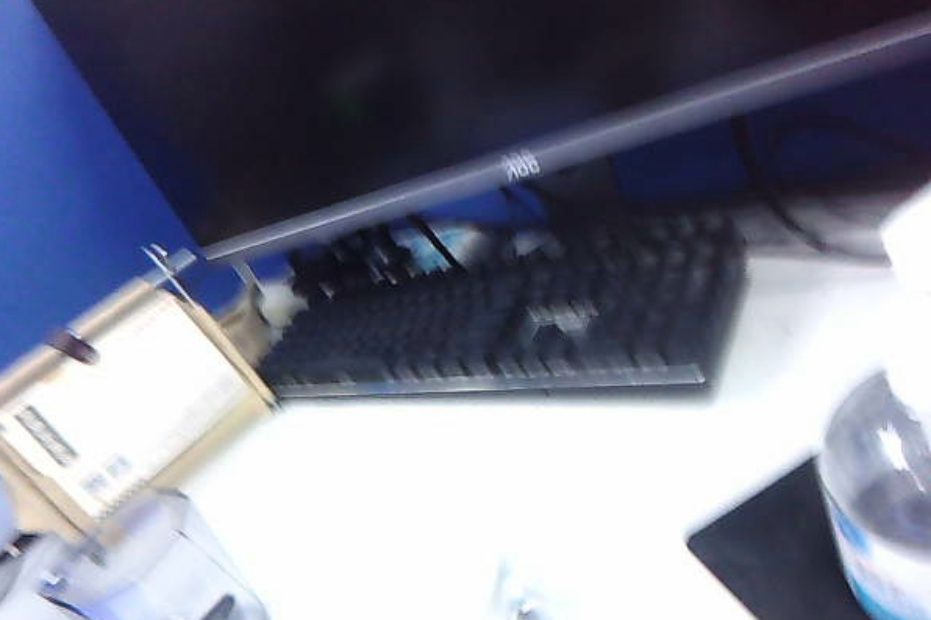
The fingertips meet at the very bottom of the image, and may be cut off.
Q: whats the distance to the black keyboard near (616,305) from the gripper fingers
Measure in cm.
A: 39.0 centimeters
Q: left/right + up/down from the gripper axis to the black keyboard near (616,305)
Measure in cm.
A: right: 11.7 centimeters, down: 14.9 centimeters
